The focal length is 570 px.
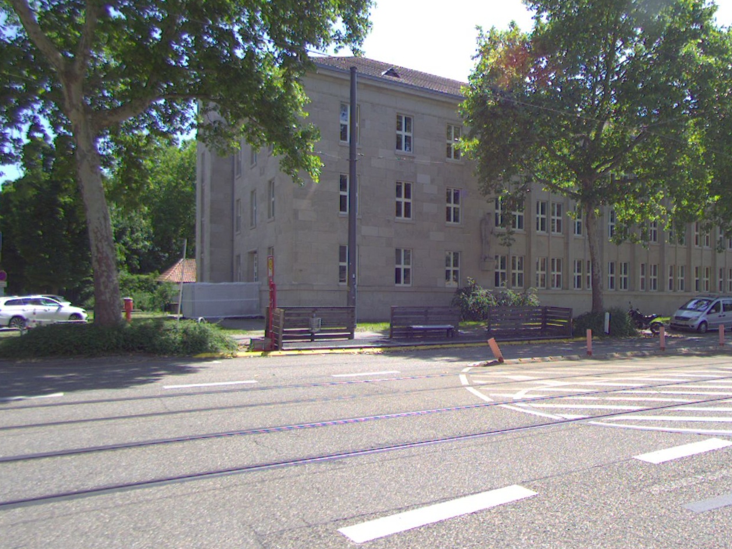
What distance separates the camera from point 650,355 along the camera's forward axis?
13460 millimetres

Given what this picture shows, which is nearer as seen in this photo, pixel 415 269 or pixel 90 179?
pixel 90 179

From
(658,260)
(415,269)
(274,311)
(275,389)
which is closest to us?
(275,389)

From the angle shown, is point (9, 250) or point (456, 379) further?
point (9, 250)

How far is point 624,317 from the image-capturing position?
24.5 metres

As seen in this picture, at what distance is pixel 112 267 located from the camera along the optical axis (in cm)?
1660

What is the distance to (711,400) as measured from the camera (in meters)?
7.52

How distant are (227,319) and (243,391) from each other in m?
20.0

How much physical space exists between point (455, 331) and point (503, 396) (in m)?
13.4

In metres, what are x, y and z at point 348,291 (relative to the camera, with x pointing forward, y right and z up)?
(24.39, -0.67, -0.68)

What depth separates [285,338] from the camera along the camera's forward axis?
18606 millimetres

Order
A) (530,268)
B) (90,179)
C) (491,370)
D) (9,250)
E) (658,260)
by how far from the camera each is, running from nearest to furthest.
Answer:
1. (491,370)
2. (90,179)
3. (530,268)
4. (658,260)
5. (9,250)

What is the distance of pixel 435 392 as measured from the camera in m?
8.23

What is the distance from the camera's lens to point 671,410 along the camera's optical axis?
266 inches

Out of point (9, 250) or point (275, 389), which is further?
point (9, 250)

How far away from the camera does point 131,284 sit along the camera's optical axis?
190 feet

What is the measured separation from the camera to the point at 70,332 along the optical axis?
51.0 ft

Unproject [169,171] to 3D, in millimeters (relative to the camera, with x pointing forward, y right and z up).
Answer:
(68844, -22166, 11239)

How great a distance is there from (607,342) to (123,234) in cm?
5537

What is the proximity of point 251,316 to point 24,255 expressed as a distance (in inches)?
1016

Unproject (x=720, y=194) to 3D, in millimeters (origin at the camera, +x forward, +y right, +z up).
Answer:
(29178, 19060, 4132)

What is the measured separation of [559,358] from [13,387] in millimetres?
10570

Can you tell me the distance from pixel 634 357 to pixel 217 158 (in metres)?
32.2
